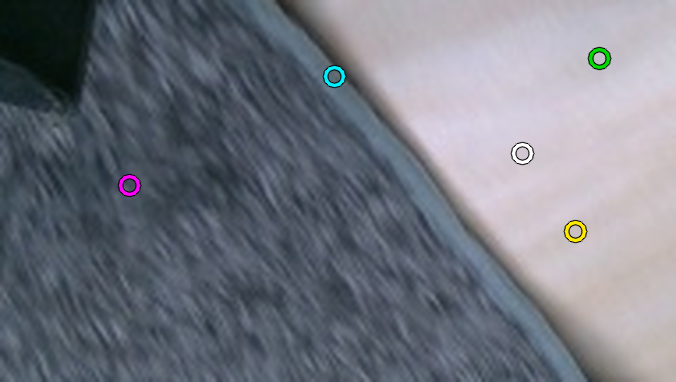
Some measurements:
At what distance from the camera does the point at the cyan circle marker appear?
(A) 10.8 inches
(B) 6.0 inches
(B) 6.0 inches
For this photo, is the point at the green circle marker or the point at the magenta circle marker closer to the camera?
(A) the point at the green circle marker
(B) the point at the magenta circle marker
(A) the point at the green circle marker
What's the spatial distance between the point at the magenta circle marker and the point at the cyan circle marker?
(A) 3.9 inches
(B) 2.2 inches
(B) 2.2 inches
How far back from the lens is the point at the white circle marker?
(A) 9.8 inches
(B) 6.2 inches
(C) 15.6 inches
(B) 6.2 inches
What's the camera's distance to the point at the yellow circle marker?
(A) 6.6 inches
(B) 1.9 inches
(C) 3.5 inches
(A) 6.6 inches
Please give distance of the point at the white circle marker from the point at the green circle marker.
1.1 inches
